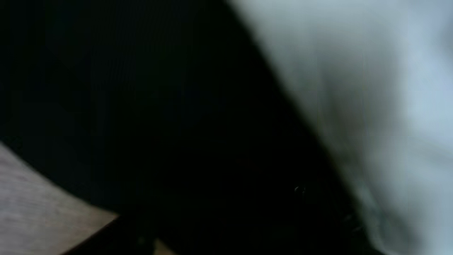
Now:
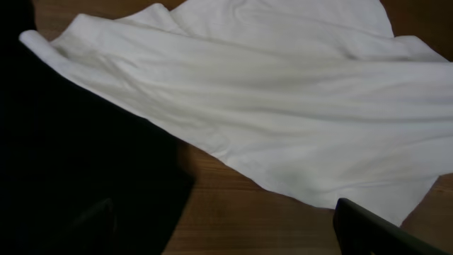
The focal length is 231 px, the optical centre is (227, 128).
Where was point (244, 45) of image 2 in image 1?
out of view
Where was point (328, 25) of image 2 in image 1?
out of view
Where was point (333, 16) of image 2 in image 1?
out of view
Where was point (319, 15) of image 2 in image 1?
out of view
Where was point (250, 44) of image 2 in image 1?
out of view
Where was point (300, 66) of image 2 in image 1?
out of view
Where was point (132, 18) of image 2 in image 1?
out of view
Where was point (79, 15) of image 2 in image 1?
out of view
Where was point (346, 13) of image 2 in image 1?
out of view
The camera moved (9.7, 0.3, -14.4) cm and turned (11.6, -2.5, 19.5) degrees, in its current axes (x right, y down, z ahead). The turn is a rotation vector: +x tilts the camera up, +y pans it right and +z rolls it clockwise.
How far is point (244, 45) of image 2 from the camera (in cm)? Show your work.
Match in image 1: out of view, so can't triangulate
Depth ≈ 28.9 cm
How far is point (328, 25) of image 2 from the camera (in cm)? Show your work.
Match in image 1: out of view, so can't triangulate
Depth ≈ 32.5 cm
